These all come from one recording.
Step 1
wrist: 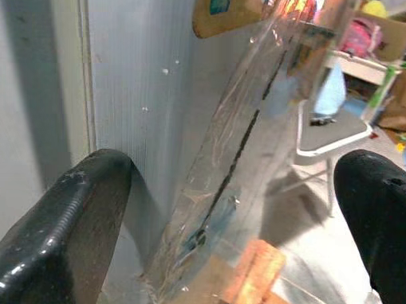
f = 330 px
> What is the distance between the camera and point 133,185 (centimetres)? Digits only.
10.2
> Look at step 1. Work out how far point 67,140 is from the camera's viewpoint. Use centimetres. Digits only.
10.6
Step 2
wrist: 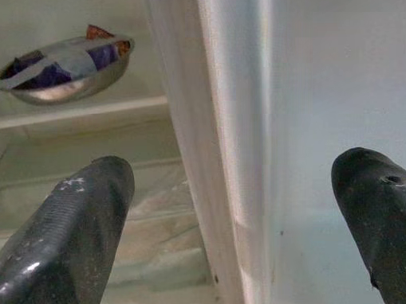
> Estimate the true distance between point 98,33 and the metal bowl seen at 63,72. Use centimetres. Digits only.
9.8
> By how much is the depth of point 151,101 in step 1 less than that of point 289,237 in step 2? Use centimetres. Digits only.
12.8
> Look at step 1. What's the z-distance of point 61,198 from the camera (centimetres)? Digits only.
6.7
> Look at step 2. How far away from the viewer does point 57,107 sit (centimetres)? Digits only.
35.4
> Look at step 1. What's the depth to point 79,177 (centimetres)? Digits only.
7.4
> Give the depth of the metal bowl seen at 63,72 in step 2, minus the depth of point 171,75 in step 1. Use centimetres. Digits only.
28.0
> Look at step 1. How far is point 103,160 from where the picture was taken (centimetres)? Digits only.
8.7
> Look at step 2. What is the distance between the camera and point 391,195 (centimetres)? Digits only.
7.0
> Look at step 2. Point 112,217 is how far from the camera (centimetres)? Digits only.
8.5
